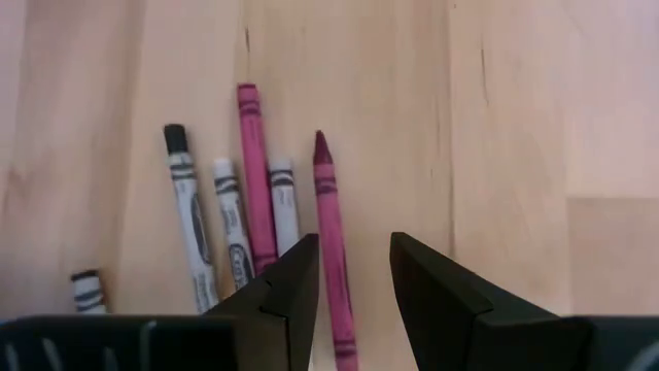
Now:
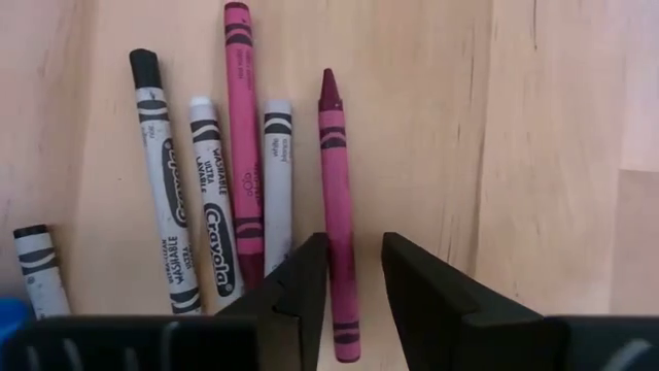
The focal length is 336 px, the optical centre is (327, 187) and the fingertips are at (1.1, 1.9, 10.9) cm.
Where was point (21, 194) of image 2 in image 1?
[75, 245]
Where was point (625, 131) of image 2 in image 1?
[567, 166]
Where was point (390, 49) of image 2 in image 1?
[369, 112]
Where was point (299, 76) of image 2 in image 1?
[298, 138]
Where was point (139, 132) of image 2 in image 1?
[172, 189]
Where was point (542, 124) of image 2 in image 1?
[498, 164]
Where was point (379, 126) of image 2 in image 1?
[363, 173]
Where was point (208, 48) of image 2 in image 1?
[225, 121]
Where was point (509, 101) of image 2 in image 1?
[470, 147]
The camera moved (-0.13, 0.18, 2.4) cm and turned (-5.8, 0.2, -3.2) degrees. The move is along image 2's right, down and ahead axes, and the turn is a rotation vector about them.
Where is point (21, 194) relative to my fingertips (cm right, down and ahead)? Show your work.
Match in image 1: (75, 245)
Lens distortion: small
Without the rotation = (75, 245) rotated by (5.8, -0.2, 3.2) degrees = (74, 197)
Parallax in x = 74 - 21 = 53 px
Pixels from centre = 74 - 327 = -253 px
Depth = (focal length * move right - pixels from centre * move ahead) / parallax = (336 * (-0.13) - (-253) * 2.4) / 53 = (-43.68 - (-607.2)) / 53 = 563.52 / 53 = 10.6 cm
Right of the camera = (x - centre x) * depth / focal length = (21 - 327) * 10.6 / 336 = -9.7 cm
Down from the camera = (y - centre y) * depth / focal length = (194 - 187) * 10.6 / 336 = 0.2 cm
Offset = (right, down, depth) - fingertips = (-9.7, 0.2, 10.6) - (1.1, 1.9, 10.9) = (-10.8, -1.7, -0.3) cm
Between the fingers? no
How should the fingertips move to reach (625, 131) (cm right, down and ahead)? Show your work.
Match in image 1: (567, 166)
Lens distortion: small
Without the rotation = (567, 166) rotated by (5.8, -0.2, 3.2) degrees = (569, 145)
Parallax in x = 569 - 625 = -56 px
Pixels from centre = 569 - 327 = 242 px
Depth = (focal length * move right - pixels from centre * move ahead) / parallax = (336 * (-0.13) - 242 * 2.4) / (-56) = (-43.68 - 580.8) / (-56) = -624.48 / (-56) = 11.2 cm
Right of the camera: about 10.1 cm
Down from the camera: about -1.9 cm
Offset = (right, down, depth) - fingertips = (10.1, -1.9, 11.2) - (1.1, 1.9, 10.9) = (9.0, -3.8, 0.3) cm
Between the fingers? no
